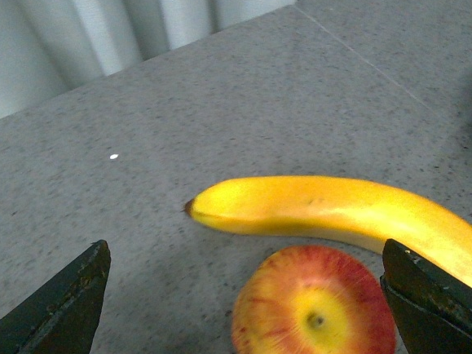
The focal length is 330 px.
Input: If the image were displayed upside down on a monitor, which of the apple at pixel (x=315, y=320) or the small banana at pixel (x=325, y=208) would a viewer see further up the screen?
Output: the apple
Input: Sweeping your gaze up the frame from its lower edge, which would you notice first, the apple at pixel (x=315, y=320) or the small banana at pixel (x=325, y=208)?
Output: the apple
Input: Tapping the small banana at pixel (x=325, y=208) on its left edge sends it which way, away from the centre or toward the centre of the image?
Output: away from the centre
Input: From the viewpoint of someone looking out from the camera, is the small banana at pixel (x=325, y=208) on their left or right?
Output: right
